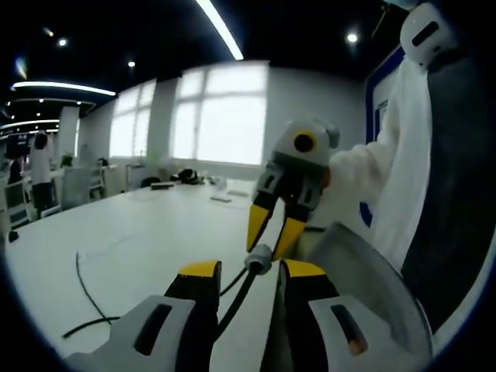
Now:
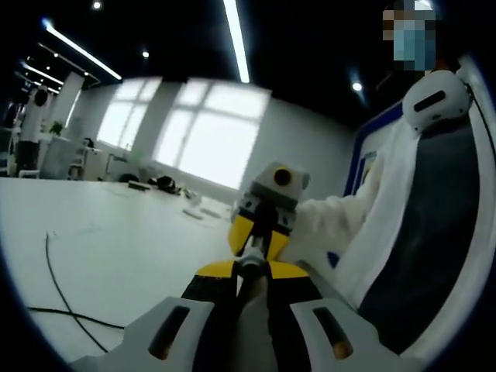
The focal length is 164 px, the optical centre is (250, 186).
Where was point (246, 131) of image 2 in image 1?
[254, 105]
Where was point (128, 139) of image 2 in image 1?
[140, 146]
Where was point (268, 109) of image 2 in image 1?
[270, 79]
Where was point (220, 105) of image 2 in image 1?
[222, 87]
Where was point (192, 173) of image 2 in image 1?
[211, 159]
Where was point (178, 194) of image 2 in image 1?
[202, 183]
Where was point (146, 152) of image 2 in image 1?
[162, 152]
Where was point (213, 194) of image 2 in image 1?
[237, 175]
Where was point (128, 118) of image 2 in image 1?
[134, 126]
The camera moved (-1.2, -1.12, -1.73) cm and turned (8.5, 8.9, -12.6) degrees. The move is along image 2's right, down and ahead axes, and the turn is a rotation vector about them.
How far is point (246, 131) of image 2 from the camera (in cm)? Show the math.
Same point in image 1: (254, 105)
Lens distortion: too large to triangulate
Estimated depth ≈ 242.3 cm
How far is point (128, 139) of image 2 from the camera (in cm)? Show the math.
Same point in image 1: (140, 146)
Lens distortion: too large to triangulate
Estimated depth ≈ 251.7 cm
